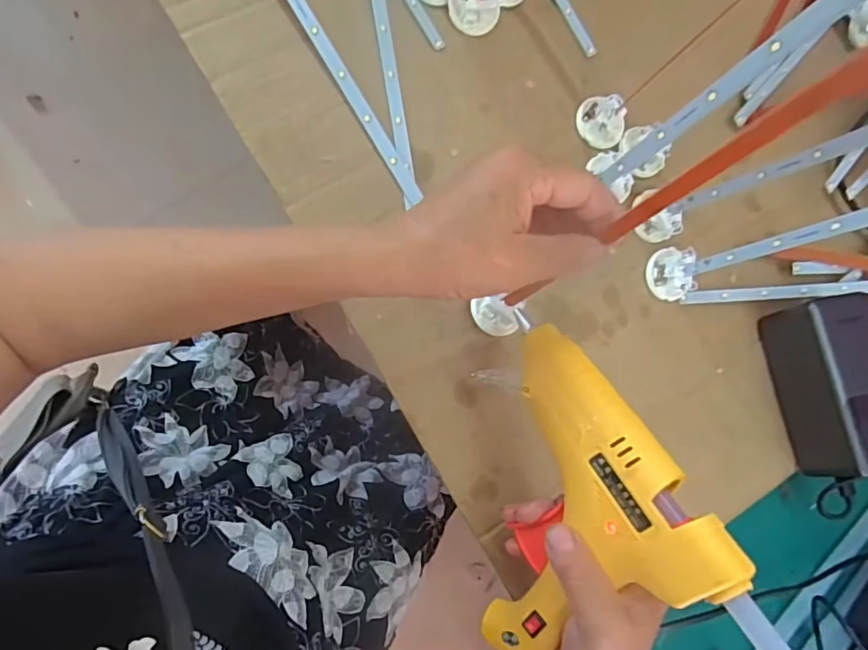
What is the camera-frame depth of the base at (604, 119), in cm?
39.8
